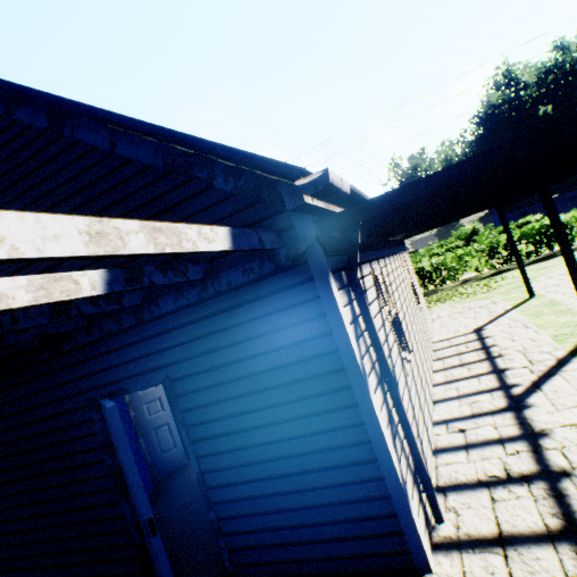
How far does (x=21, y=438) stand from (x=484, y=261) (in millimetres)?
20471

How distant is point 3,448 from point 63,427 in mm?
1189

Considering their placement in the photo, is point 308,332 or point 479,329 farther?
point 479,329

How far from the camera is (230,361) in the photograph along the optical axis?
3640 millimetres

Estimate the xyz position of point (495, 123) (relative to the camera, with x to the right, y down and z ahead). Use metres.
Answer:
(37.31, -29.76, 61.92)

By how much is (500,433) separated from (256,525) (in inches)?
128

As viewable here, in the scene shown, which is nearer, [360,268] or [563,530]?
[563,530]

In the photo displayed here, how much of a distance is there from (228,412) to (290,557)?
4.90 ft

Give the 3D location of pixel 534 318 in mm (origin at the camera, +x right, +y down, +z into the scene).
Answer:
(6161, 745, 8776)

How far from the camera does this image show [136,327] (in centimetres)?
403

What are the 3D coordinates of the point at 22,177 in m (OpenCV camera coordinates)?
(-3.12, -1.31, 4.42)

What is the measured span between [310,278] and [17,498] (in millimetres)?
5041

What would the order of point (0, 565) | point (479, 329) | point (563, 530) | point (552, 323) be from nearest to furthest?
point (563, 530) < point (0, 565) < point (552, 323) < point (479, 329)

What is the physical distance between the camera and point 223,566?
168 inches

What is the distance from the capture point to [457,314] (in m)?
12.4

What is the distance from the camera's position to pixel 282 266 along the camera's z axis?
10.7ft

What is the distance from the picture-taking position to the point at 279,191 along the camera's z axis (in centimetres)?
280

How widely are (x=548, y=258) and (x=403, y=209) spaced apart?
1766 centimetres

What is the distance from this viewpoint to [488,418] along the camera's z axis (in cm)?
511

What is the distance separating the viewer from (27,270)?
4561mm

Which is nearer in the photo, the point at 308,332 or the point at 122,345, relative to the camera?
the point at 308,332

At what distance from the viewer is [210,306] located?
365cm

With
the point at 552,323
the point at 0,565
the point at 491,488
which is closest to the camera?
the point at 491,488
